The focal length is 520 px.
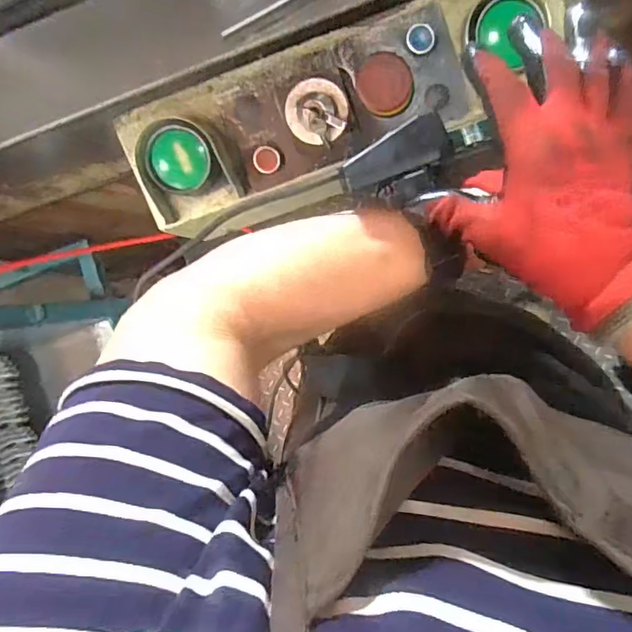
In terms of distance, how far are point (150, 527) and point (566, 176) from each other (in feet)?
0.76

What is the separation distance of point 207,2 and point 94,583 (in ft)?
1.82

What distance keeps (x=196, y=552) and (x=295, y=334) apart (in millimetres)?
138

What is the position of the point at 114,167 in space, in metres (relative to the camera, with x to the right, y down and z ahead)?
(-0.281, -0.218, 0.789)

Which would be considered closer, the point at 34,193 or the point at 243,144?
the point at 243,144

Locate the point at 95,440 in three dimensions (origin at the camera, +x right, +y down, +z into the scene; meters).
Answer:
(-0.082, 0.047, 0.220)

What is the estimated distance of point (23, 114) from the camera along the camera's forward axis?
2.269 feet

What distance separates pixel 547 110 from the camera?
0.818ft

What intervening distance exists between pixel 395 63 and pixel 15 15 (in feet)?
1.40

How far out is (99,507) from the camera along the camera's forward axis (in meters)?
0.19

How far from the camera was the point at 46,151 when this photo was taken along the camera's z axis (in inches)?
28.20

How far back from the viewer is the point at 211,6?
21.53 inches

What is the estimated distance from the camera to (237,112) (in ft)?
1.90

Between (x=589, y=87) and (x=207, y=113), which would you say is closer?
(x=589, y=87)

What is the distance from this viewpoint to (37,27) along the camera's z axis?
61.7 centimetres

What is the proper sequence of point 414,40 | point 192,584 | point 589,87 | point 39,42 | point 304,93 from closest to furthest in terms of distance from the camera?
point 192,584 → point 589,87 → point 414,40 → point 304,93 → point 39,42

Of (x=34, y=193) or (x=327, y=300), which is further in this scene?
(x=34, y=193)

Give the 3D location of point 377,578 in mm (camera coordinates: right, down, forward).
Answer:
(21, 82, 169)

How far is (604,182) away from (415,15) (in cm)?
37.3

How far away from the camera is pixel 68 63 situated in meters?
0.64

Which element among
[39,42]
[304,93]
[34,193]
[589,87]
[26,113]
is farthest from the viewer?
[34,193]

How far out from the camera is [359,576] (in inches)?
6.61

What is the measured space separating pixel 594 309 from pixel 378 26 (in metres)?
0.42
